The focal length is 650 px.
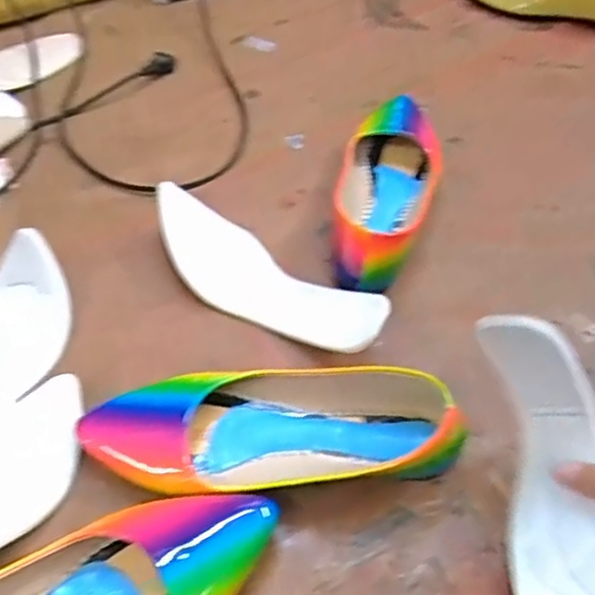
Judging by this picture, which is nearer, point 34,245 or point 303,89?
point 34,245

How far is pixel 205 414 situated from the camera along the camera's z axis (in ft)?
1.50

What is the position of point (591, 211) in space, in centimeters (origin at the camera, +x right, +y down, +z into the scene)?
(27.2, -7.9, 59.8)

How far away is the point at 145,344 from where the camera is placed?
1.626 ft

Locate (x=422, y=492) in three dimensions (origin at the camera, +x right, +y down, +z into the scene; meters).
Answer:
(0.085, 0.133, 0.443)

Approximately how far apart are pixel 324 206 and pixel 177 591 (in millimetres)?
356

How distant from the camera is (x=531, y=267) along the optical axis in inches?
21.37

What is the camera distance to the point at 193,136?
0.66 metres

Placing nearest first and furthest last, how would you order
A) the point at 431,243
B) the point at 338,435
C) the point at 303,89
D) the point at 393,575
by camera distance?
the point at 393,575
the point at 338,435
the point at 431,243
the point at 303,89

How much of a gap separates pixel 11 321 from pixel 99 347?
0.224 feet

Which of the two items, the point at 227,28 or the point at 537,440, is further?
the point at 227,28

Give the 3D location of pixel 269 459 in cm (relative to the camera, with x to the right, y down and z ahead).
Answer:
(-1.9, 11.0, 44.1)

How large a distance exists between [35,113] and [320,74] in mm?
331

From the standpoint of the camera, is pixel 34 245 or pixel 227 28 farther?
pixel 227 28

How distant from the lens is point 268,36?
83.9 cm

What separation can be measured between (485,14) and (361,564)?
758 millimetres

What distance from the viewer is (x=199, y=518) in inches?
15.34

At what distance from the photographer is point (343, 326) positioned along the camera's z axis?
48.1 cm

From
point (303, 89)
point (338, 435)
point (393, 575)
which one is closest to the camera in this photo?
point (393, 575)

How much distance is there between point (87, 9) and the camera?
0.84m

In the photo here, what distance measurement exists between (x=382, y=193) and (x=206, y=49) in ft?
1.08

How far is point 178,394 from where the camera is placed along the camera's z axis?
0.45m

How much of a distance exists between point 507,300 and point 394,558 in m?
0.24
